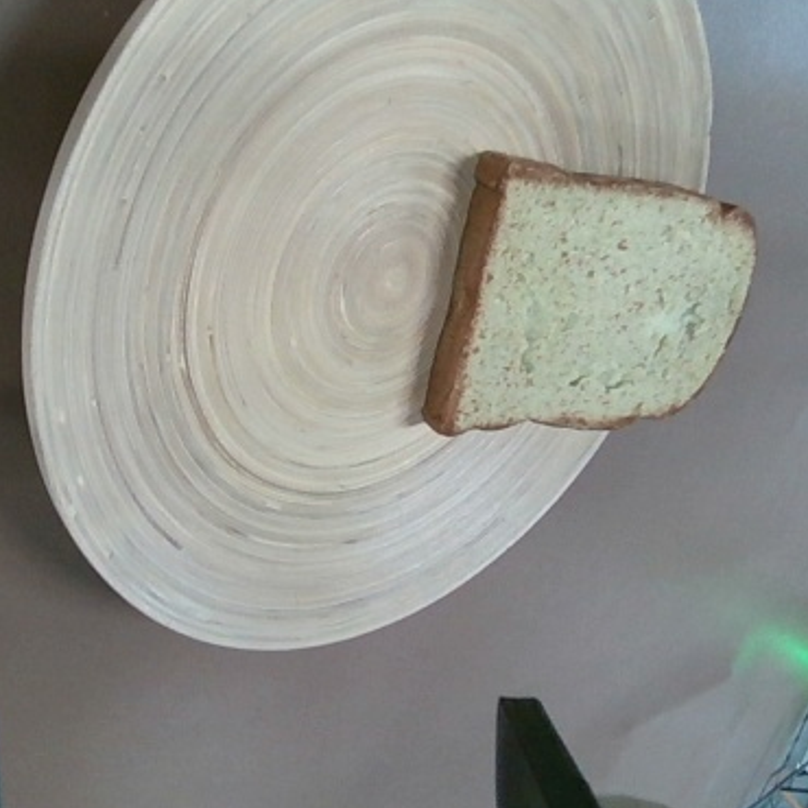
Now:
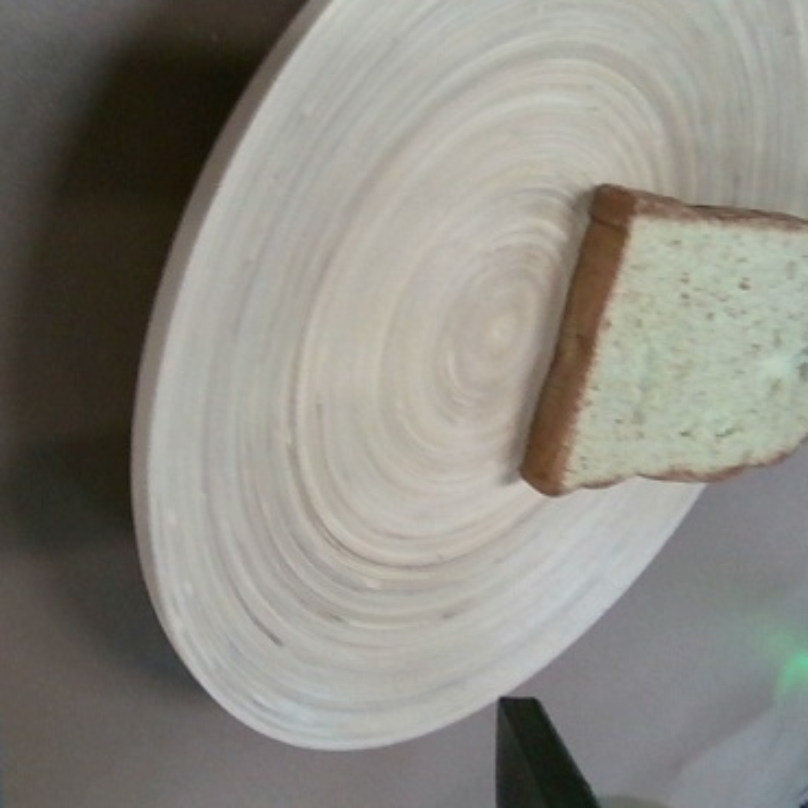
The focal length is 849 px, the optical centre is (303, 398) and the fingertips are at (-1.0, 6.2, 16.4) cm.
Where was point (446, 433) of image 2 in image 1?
[343, 373]
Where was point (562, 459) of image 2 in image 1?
[454, 401]
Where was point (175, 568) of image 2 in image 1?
[66, 461]
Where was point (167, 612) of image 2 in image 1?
[59, 498]
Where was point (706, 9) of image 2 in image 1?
out of view
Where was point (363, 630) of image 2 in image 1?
[265, 545]
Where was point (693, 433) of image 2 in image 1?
[581, 383]
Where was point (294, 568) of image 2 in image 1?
[192, 481]
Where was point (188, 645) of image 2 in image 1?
[81, 530]
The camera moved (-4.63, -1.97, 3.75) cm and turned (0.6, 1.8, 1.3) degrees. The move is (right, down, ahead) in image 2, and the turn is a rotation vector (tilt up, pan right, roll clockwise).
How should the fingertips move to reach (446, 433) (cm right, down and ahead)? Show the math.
In image 1: (343, 373)
Lens distortion: small
With the camera's turn undone = (343, 373) rotated by (-0.6, -1.8, -1.3) degrees = (316, 381)
Shift in x = 316 - 446 = -130 px
Pixels from centre = 316 - 303 = 13 px
Depth = (focal length * move right - pixels from centre * move ahead) / shift = (849 * (-4.63) - 13 * 3.75) / (-130) = (-3930.87 - 48.75) / (-130) = -3979.62 / (-130) = 30.6 cm
Right of the camera = (x - centre x) * depth / focal length = (446 - 303) * 30.6 / 849 = 5.2 cm
Down from the camera = (y - centre y) * depth / focal length = (433 - 398) * 30.6 / 849 = 1.3 cm
Offset = (right, down, depth) - fingertips = (5.2, 1.3, 30.6) - (-1.0, 6.2, 16.4) = (6.2, -4.9, 14.2) cm
Between the fingers? no
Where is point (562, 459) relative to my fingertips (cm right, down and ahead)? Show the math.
In image 1: (454, 401)
Lens distortion: small
With the camera's turn undone = (454, 401) rotated by (-0.6, -1.8, -1.3) degrees = (427, 407)
Shift in x = 427 - 562 = -135 px
Pixels from centre = 427 - 303 = 124 px
Depth = (focal length * move right - pixels from centre * move ahead) / shift = (849 * (-4.63) - 124 * 3.75) / (-135) = (-3930.87 - 465) / (-135) = -4395.87 / (-135) = 32.6 cm
Right of the camera = (x - centre x) * depth / focal length = (562 - 303) * 32.6 / 849 = 9.9 cm
Down from the camera = (y - centre y) * depth / focal length = (459 - 398) * 32.6 / 849 = 2.3 cm
Offset = (right, down, depth) - fingertips = (9.9, 2.3, 32.6) - (-1.0, 6.2, 16.4) = (10.9, -3.9, 16.2) cm
Between the fingers? no
